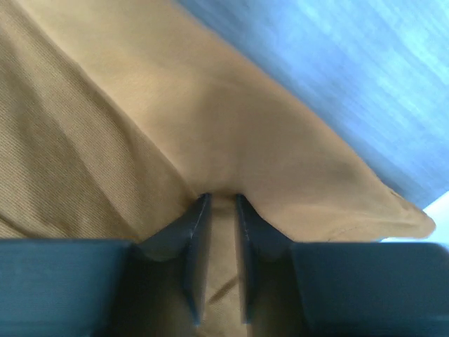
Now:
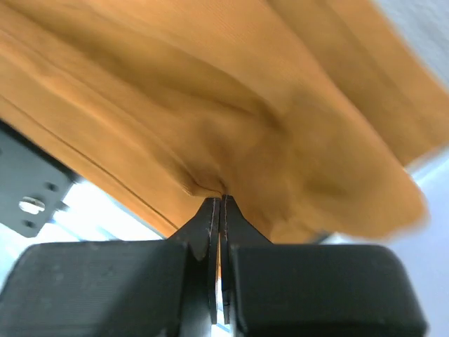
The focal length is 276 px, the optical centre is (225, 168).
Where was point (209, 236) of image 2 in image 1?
on the gripper
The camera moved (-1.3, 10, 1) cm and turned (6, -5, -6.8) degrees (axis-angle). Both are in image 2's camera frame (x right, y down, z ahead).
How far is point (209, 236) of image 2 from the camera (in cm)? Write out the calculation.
Match in image 1: it moves with the camera, so can't triangulate
Depth by eye ~ 8.7 cm
